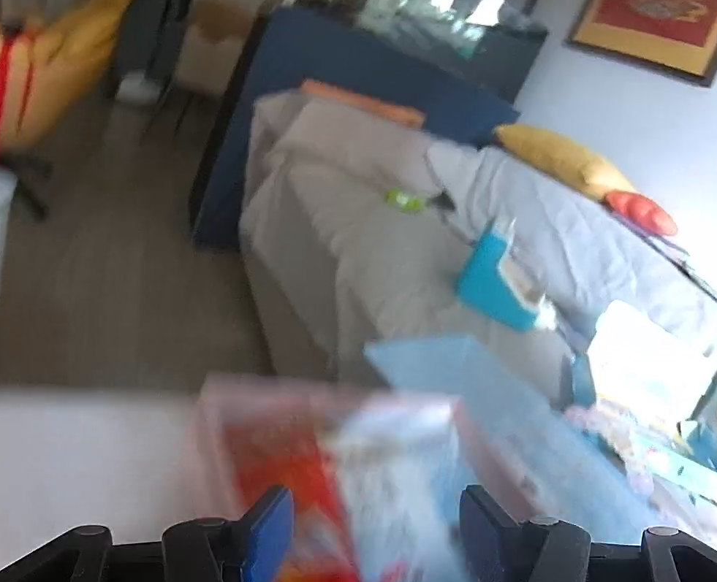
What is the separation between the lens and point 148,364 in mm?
1272

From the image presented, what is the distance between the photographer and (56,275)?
1.434 metres

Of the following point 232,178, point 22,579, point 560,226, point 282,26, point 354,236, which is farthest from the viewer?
point 232,178

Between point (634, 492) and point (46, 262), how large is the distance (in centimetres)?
160.0

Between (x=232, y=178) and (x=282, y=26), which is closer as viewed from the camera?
(x=282, y=26)

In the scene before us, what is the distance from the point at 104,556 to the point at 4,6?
13.963ft

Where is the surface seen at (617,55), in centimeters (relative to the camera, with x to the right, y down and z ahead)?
(87.9, -84.9, 163.5)

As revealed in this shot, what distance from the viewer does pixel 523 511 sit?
0.328 meters

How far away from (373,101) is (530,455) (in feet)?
4.605

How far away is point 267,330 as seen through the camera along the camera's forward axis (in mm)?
1449

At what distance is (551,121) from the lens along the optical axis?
187.6 cm

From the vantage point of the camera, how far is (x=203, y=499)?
11.04 inches

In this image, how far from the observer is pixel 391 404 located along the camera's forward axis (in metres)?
0.370

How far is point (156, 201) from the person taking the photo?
216.1cm

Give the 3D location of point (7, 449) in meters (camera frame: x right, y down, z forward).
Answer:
(-0.214, 0.088, 0.272)

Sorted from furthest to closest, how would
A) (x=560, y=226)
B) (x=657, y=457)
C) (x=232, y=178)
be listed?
(x=232, y=178) → (x=560, y=226) → (x=657, y=457)

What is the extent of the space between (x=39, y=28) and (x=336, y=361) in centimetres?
146.1

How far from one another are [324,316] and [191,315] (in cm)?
62.0

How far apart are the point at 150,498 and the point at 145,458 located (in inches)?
1.29

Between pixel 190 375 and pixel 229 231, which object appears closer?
pixel 190 375

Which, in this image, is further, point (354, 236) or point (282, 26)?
point (282, 26)

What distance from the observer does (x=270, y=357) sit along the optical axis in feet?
4.953

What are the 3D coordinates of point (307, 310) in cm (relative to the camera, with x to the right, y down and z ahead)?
(-10.9, 4.1, 116.8)
